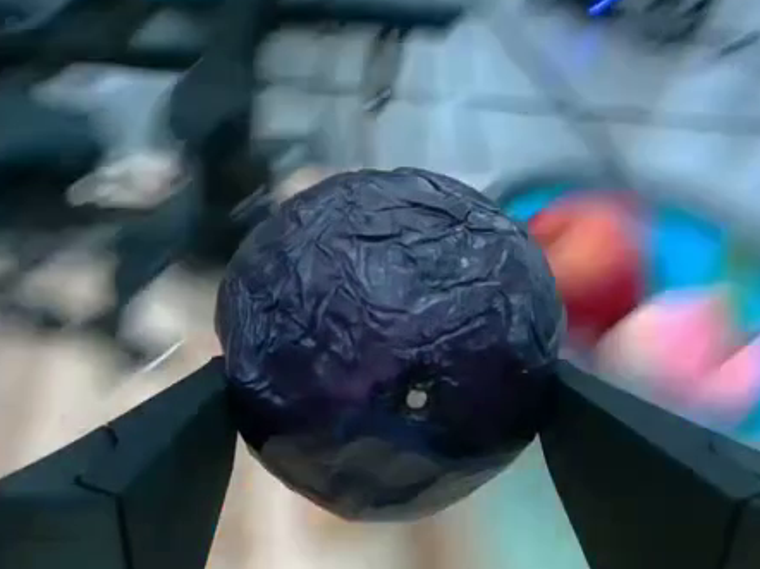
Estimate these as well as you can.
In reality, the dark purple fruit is 5.7 cm wide.
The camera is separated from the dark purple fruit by 8.3 cm.
